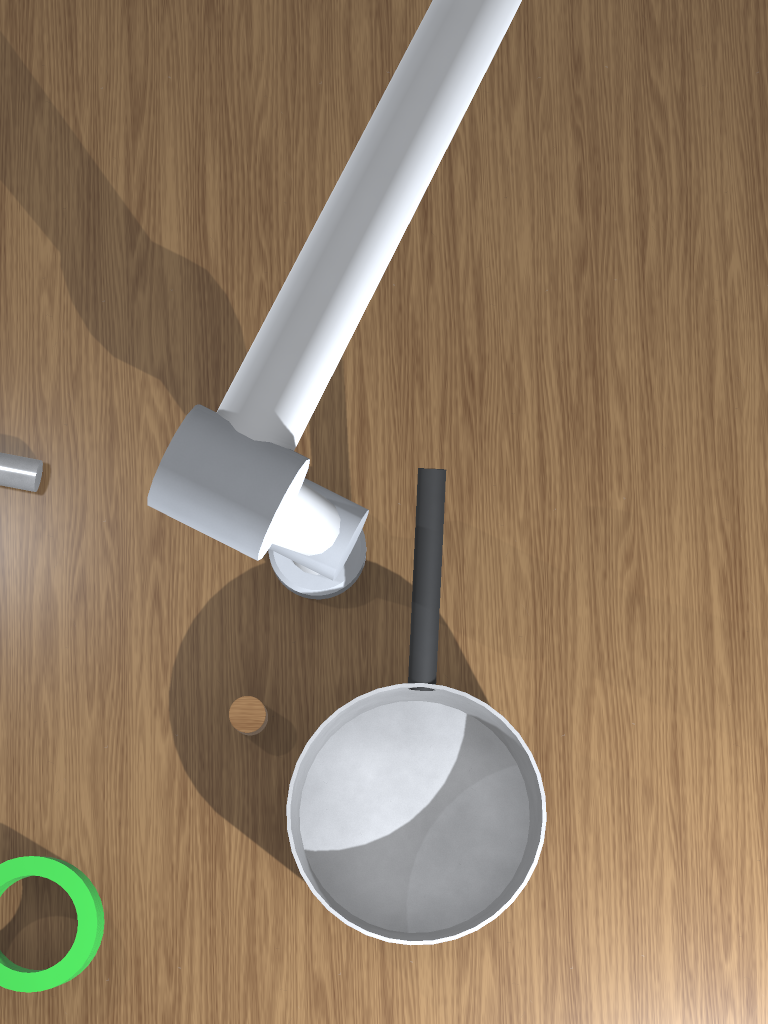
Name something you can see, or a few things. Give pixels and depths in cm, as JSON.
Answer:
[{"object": "cylinder", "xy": [248, 715], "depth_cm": 186.2}, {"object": "pot", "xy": [417, 789], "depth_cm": 188.6}]

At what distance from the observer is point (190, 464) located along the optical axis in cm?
120.4

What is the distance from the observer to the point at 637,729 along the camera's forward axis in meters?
1.897

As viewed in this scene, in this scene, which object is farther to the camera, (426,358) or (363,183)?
(426,358)

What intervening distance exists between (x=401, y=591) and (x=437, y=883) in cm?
24.1

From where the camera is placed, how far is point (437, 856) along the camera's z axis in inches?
73.93

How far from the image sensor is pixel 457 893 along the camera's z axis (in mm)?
1873

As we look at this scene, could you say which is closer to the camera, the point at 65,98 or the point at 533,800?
the point at 533,800

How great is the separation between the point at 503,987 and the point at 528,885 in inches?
3.31

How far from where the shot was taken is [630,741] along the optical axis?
1.896m

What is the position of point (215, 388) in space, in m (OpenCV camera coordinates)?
(-0.142, -0.104, 1.941)

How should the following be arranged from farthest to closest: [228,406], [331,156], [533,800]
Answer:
[331,156] → [533,800] → [228,406]

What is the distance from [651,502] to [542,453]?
0.327 ft

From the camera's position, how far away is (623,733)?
1897 mm

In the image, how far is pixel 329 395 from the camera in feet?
6.364

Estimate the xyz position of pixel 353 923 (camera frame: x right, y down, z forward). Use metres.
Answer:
(-0.023, 0.315, 1.765)

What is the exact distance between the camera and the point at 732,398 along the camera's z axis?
1939 mm

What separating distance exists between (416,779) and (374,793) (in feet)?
0.119
